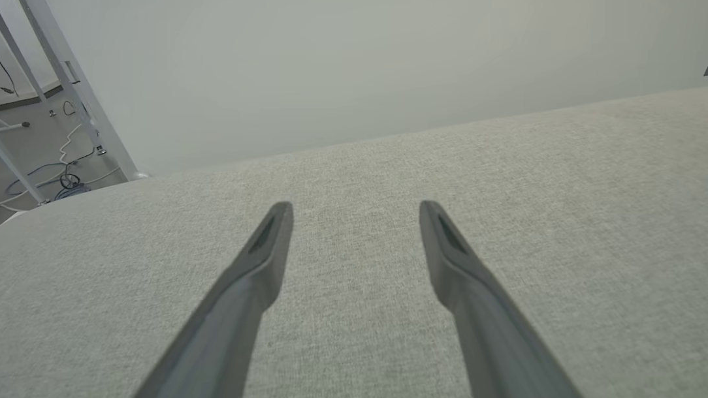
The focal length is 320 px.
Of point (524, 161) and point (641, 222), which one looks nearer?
point (641, 222)

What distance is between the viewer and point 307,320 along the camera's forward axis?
16.6 centimetres

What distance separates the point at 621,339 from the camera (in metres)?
0.142

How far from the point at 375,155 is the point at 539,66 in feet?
1.454

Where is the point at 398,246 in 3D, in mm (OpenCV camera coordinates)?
(28, 29, 199)

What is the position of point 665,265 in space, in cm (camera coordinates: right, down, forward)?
(16.5, 3.6, 16.8)

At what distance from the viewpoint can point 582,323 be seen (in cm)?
15.0

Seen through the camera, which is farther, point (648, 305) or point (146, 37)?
point (146, 37)

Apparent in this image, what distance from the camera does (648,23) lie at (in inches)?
21.20

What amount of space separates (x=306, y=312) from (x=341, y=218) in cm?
7.6

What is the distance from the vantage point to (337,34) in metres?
0.488

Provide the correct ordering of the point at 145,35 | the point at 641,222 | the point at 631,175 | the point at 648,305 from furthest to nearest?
the point at 145,35
the point at 631,175
the point at 641,222
the point at 648,305

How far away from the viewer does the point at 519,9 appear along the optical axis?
0.499 m

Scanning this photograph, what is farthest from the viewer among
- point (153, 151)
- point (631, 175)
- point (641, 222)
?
point (153, 151)

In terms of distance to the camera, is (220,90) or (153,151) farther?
(153,151)

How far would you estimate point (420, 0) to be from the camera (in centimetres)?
47.4

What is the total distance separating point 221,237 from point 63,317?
0.104 metres

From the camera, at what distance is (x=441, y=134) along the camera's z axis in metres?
0.341

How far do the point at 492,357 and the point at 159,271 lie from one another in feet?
0.697

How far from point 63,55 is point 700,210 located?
2.472ft

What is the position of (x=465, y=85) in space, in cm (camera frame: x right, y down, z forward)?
(19.8, -20.3, 56.5)

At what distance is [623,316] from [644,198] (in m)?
0.104

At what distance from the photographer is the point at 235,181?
29.6 centimetres
